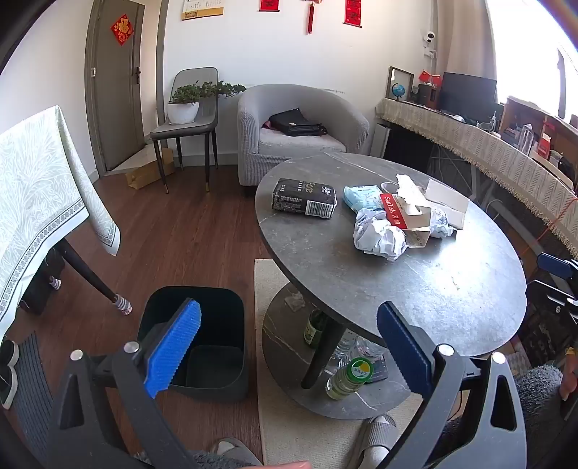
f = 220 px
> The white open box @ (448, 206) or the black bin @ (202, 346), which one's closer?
the white open box
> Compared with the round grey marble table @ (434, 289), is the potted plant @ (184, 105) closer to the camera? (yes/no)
no
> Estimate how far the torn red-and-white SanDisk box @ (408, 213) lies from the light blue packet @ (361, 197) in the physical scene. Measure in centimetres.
6.5 centimetres
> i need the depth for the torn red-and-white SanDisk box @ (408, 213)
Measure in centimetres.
23.3 centimetres
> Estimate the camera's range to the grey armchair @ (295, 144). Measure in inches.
42.1 inches
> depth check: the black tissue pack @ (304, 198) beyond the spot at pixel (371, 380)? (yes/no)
no
